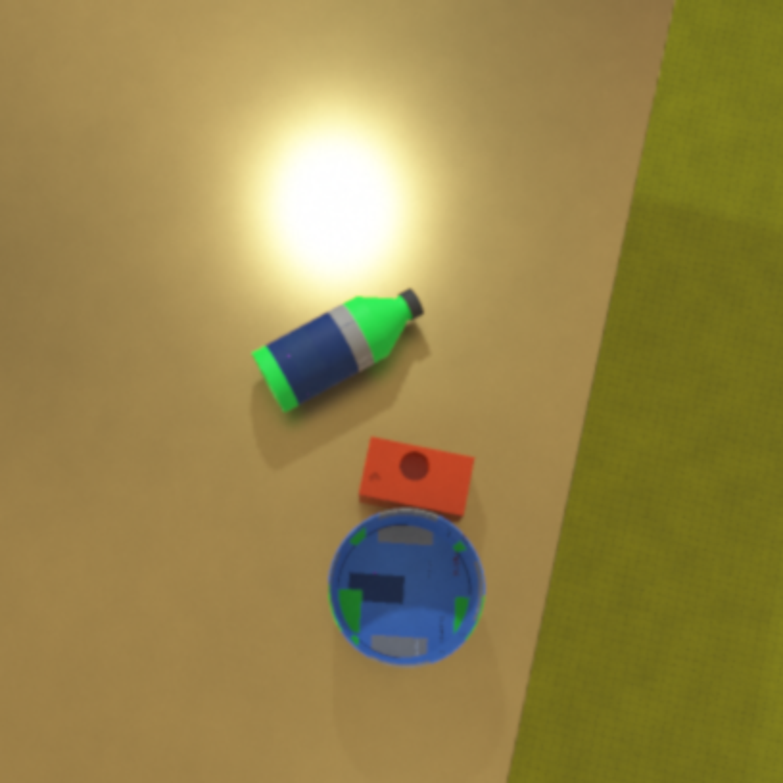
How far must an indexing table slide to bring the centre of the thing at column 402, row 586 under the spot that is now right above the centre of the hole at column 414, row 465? around 11.4 cm
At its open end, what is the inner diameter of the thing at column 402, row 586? around 13.8 cm
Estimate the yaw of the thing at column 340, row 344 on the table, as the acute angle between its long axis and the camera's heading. around 55°
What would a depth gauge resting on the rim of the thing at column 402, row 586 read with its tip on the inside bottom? around 6.3 cm
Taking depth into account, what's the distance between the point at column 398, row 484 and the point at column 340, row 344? around 14.4 cm
